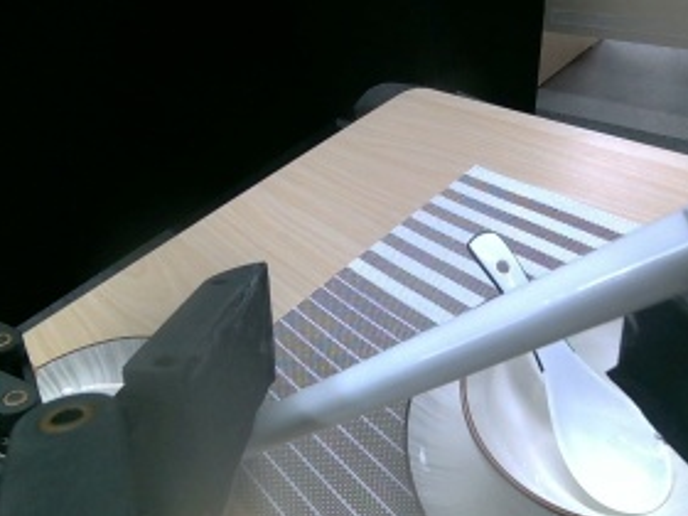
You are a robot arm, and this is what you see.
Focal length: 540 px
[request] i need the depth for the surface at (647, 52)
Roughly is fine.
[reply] about 184 cm
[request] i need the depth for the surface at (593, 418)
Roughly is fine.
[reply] about 22 cm
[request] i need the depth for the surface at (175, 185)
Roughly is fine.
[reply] about 141 cm
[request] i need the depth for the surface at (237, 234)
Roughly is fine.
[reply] about 47 cm
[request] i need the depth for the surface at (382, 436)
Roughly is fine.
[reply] about 29 cm
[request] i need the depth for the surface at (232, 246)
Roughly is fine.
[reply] about 46 cm
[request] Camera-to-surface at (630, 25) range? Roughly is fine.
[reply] about 141 cm
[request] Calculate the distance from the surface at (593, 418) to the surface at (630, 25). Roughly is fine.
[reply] about 155 cm
